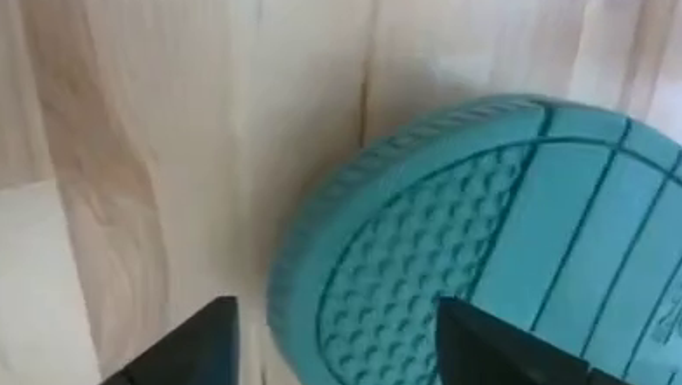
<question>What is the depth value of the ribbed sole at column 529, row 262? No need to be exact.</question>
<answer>About 6 inches.</answer>
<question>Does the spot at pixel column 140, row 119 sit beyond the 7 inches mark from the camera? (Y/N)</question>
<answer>N</answer>
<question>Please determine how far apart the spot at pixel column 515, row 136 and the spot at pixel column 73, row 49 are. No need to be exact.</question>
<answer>They're about 4 inches apart.</answer>
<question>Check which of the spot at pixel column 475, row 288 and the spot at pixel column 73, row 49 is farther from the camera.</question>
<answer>The spot at pixel column 475, row 288 is the farther one.</answer>
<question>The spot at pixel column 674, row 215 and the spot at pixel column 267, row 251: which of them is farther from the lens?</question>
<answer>That would be the spot at pixel column 674, row 215.</answer>
